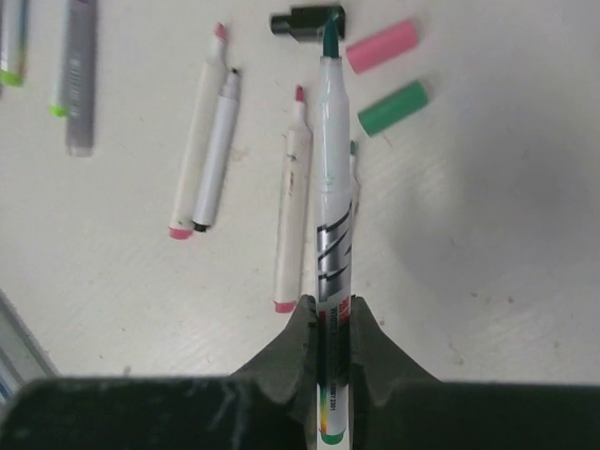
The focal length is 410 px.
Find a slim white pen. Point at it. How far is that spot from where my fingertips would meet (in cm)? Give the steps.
Where the fingertips would meet: at (335, 305), depth: about 14.9 cm
Slim white pen: at (209, 192), depth: about 21.6 cm
Forward = object depth - fingertip depth = 21.6 - 14.9 = 6.7 cm
Right of the fingertips: about -6.7 cm
Down from the fingertips: about -5.1 cm
Straight-line distance = sqrt(forward^2 + right^2 + down^2) = sqrt(6.7^2 + (-6.7)^2 + (-5.1)^2) = 10.8 cm
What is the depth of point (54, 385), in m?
0.035
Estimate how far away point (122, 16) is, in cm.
21.8
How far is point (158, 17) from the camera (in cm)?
21.3
